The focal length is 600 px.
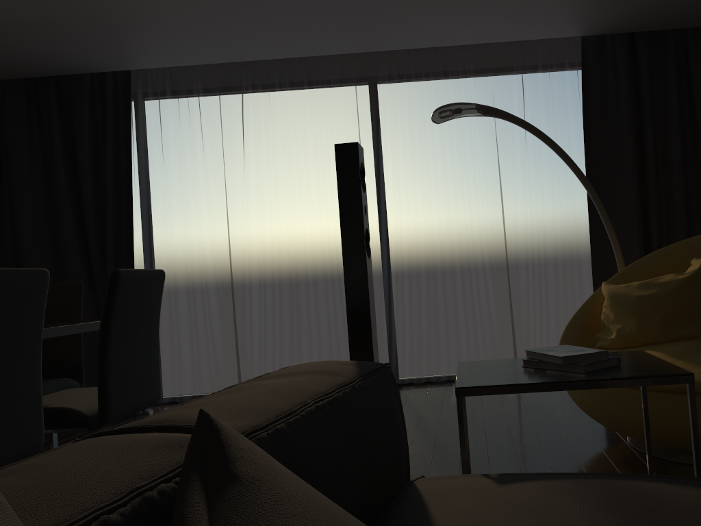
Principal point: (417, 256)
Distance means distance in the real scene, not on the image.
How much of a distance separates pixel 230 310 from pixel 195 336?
0.34 meters

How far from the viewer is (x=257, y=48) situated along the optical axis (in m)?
4.15

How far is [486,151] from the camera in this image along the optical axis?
486 cm

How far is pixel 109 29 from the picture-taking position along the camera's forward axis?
12.1ft

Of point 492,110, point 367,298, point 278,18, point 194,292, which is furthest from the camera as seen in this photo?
point 194,292

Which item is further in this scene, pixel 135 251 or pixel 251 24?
pixel 135 251

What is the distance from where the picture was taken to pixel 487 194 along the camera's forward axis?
480cm

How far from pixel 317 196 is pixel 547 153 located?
73.6 inches

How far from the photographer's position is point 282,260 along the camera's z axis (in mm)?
4758

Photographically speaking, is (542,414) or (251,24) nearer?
(542,414)

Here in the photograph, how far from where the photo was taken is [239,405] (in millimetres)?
957

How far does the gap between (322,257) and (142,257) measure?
4.62 ft

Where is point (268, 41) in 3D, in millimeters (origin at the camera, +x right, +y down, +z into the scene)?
(-996, -1446, 4041)

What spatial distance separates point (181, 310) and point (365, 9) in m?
2.69

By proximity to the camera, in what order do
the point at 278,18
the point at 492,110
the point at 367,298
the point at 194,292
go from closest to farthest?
the point at 367,298
the point at 492,110
the point at 278,18
the point at 194,292

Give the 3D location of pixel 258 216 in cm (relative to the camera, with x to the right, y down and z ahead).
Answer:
(-127, -33, 483)

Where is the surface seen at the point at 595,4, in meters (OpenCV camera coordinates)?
(1.14, -1.61, 3.85)

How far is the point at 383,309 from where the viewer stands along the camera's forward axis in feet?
15.7

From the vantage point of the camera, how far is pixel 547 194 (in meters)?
4.82

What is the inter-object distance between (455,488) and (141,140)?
4.45 metres

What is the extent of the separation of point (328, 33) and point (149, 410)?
304cm

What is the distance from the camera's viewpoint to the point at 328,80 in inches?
189
